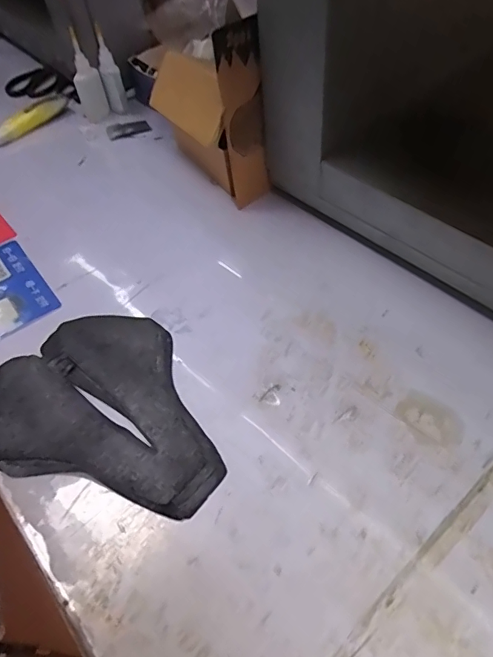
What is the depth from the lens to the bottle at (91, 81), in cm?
79.5
